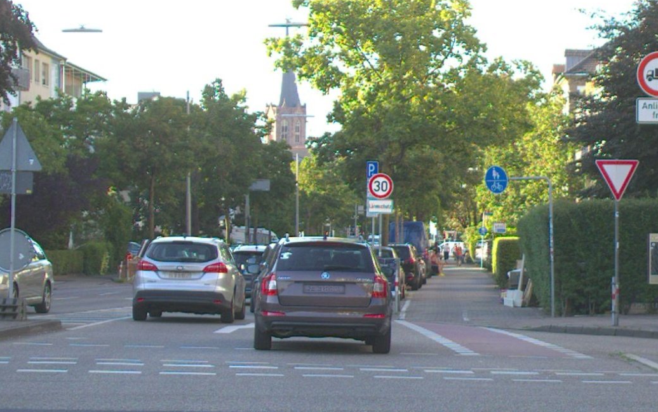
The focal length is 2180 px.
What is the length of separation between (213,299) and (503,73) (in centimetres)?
3123

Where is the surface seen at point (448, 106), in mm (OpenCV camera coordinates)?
(3447, -2850, 62731)

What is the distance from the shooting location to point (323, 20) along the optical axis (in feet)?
219

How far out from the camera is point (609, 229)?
149 ft

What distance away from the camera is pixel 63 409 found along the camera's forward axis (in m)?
16.9

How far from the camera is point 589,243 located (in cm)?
4544

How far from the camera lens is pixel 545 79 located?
220 ft

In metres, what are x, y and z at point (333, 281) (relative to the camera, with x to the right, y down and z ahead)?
(0.05, 0.91, 26.40)

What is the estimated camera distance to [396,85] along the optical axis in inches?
2620

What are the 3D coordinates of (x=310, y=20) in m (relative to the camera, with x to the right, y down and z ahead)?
(-0.58, -5.65, 66.78)

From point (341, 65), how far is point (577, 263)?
19884 mm

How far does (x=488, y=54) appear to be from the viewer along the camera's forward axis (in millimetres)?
66489

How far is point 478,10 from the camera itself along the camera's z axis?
63536 mm

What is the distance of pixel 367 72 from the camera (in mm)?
70798
